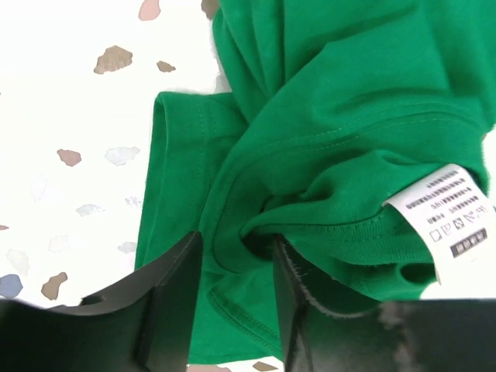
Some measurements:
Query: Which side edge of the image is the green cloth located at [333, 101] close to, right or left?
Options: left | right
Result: right
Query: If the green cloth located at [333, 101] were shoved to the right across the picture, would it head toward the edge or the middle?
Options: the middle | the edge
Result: the edge
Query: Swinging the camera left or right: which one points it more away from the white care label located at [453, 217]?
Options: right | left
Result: left
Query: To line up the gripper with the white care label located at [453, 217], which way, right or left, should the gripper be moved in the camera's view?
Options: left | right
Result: right
